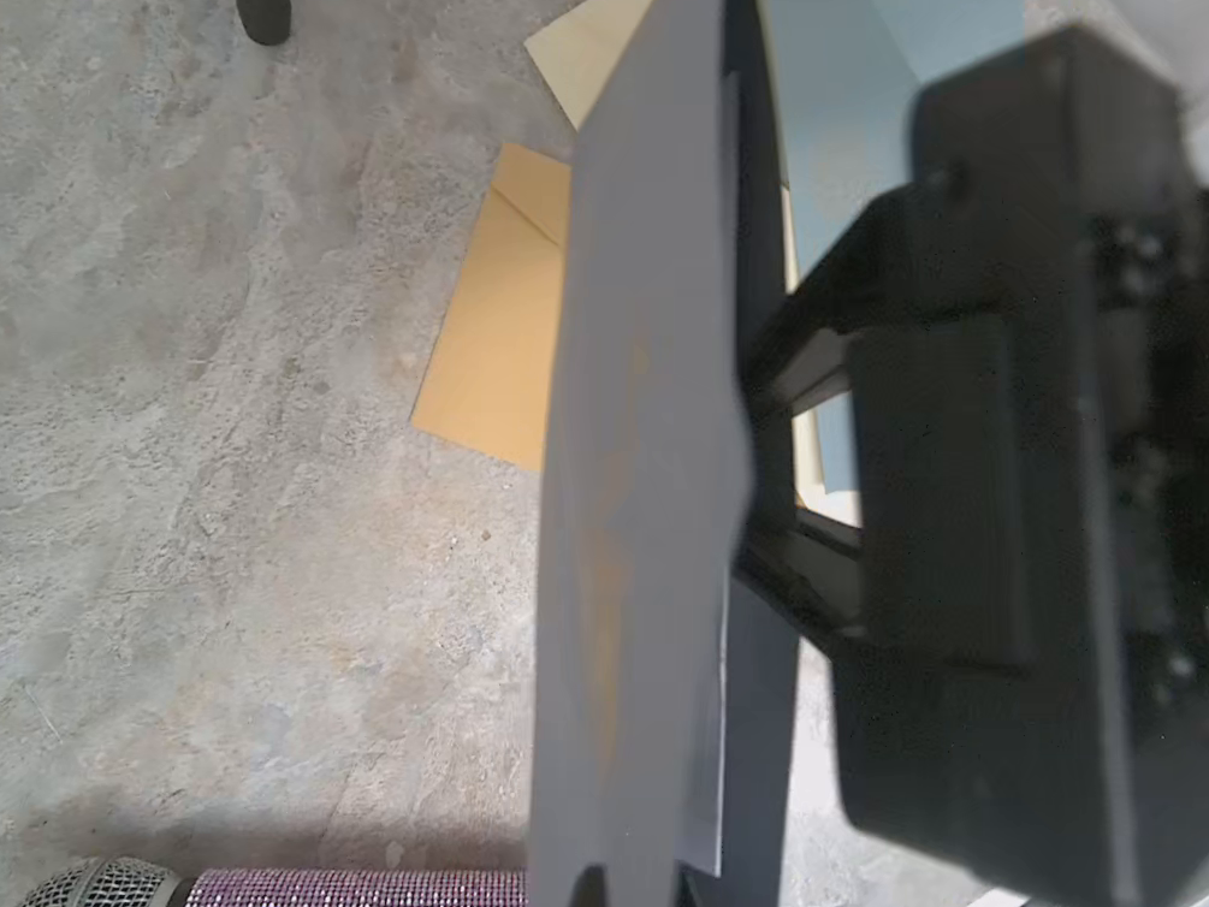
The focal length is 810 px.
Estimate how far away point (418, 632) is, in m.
0.30
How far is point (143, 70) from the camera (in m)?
0.29
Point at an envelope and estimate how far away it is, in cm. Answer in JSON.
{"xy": [485, 390], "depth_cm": 30.3}
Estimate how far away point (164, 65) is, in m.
0.29
